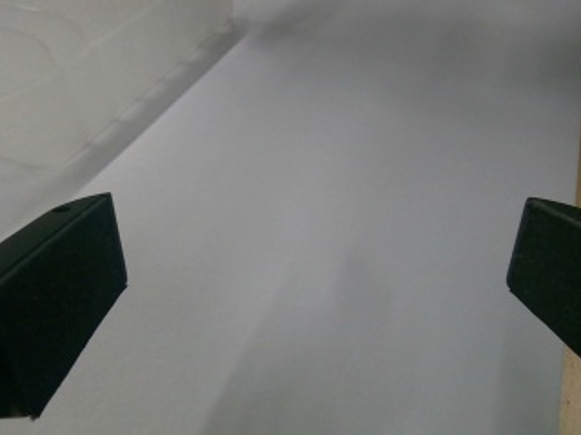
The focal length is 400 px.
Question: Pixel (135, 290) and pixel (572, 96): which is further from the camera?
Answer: Pixel (572, 96)

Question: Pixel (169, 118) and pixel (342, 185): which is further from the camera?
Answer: Pixel (169, 118)

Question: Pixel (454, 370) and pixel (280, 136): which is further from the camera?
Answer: Pixel (280, 136)

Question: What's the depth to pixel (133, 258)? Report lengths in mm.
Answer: 178 mm

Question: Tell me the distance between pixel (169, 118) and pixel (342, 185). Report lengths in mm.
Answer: 119 mm

